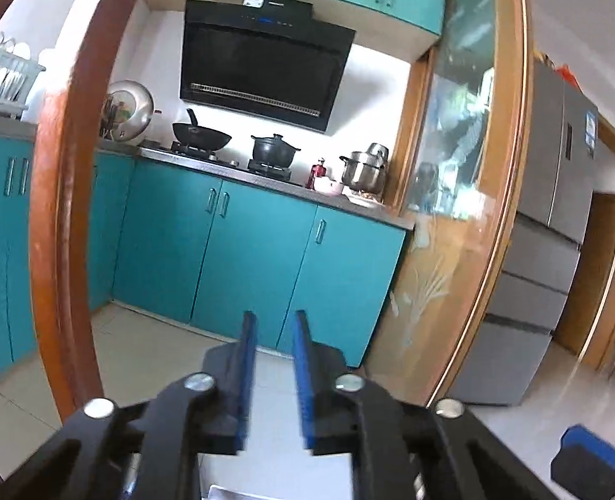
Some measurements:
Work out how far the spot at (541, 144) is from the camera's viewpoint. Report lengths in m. 1.20 m.
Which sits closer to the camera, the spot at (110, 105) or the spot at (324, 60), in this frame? The spot at (110, 105).
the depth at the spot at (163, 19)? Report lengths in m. 1.55 m.
